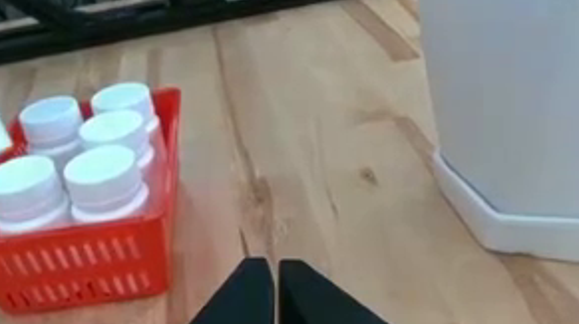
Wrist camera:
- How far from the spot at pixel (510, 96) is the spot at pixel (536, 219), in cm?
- 6.3 cm
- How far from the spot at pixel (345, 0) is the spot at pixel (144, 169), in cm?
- 44.8 cm
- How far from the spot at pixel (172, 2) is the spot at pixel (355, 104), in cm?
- 30.8 cm
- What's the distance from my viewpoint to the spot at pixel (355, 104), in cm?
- 49.6 cm
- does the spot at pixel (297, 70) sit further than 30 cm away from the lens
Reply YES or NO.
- YES
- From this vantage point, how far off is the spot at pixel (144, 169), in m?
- 0.326 m
